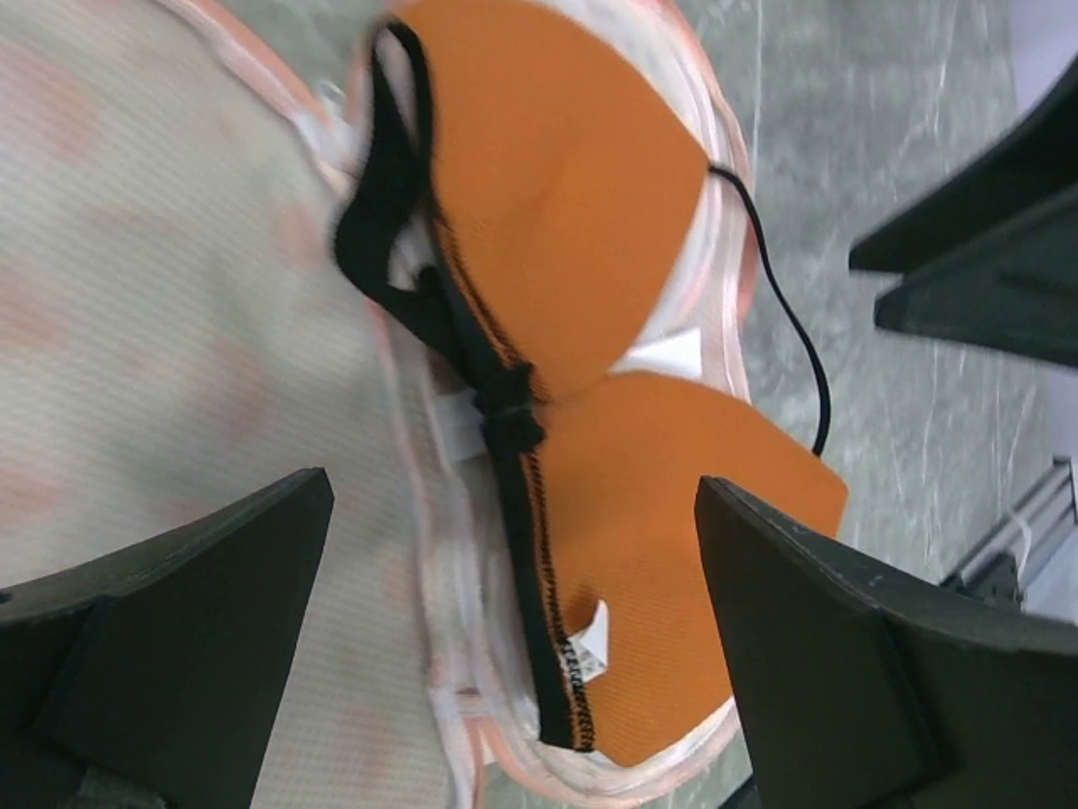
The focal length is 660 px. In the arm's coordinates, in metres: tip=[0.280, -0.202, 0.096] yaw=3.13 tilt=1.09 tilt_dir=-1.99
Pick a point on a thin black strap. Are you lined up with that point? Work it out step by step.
Thin black strap: at (728, 176)
Where the gripper would land if lowered vertically: (371, 476)
Offset right in the image ≈ 0.146 m
Offset up in the image ≈ 0.130 m
Image right, in the arm's axes = (cos(yaw), sin(yaw)) = (cos(3.13), sin(3.13)) = (-1.000, 0.012)
Image up, in the arm's axes = (-sin(yaw), cos(yaw)) = (-0.012, -1.000)
Move = offset right × image right + offset up × image up = 0.146 × (-1.000, 0.012) + 0.130 × (-0.012, -1.000) = (-0.148, -0.128) m
New position = tip + move = (0.280, -0.202) + (-0.148, -0.128) = (0.132, -0.330) m
Length of the move = √((-0.148)² + (-0.128)²) = 0.196 m
Lined up (within 0.02 m)? 0.196 ≥ 0.02, so no
